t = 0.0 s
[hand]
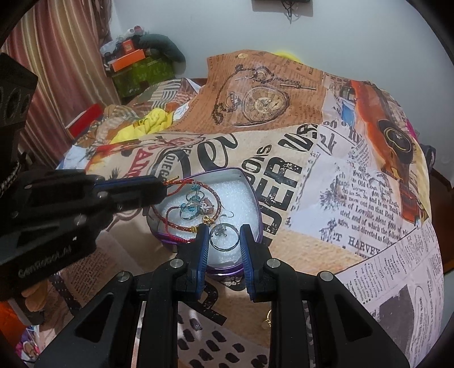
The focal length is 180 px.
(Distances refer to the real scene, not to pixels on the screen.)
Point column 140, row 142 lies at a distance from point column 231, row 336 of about 0.368 m.
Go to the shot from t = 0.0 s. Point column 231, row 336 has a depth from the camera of 0.098 m.
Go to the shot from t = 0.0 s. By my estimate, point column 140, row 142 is 0.340 m from the camera.
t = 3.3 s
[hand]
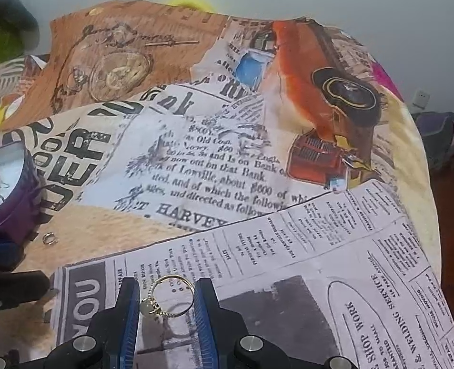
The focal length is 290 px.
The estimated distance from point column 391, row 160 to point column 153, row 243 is 0.411 m.
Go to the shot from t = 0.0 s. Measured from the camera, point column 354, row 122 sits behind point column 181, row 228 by 0.197 m.
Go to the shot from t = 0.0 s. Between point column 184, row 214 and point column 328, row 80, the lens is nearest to point column 184, row 214.
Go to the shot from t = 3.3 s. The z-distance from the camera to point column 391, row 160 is 0.428 m.
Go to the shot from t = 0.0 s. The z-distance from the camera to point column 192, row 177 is 0.170 m.
